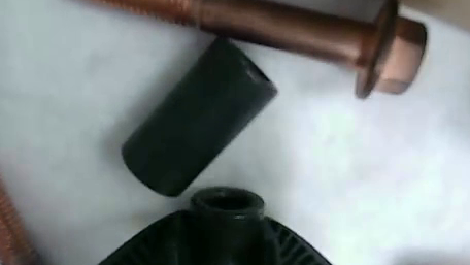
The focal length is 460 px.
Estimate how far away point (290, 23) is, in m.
0.093
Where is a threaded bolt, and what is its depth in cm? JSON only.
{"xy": [0, 231], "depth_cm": 11.5}
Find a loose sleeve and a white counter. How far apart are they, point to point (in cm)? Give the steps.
Loose sleeve: pixel (201, 118), depth ≈ 9.9 cm
White counter: pixel (335, 175), depth ≈ 11.0 cm
Offset in the image plane ≈ 3.3 cm
Depth offset = 11.0 - 9.9 = 1.1 cm
Total distance = sqrt(offset in the image plane^2 + depth offset^2) = sqrt(3.3^2 + 1.1^2) = 3.5 cm
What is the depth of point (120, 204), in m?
0.115
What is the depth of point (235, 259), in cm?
11.4
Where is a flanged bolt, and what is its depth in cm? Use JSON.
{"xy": [241, 11], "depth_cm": 9.3}
